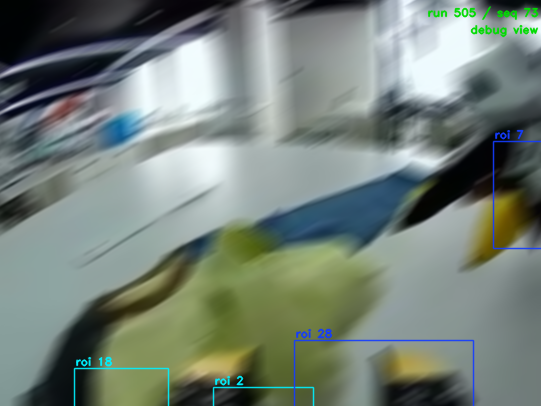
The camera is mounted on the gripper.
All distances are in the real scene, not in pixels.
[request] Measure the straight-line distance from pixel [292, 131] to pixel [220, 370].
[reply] 5.630 metres.
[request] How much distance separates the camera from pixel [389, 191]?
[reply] 0.445 metres.
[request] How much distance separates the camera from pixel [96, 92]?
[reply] 6.123 metres.
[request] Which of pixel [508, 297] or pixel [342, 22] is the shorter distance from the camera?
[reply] Pixel [508, 297].
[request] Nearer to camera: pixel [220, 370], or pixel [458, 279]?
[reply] Pixel [220, 370].
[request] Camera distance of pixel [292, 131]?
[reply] 5.496 metres.
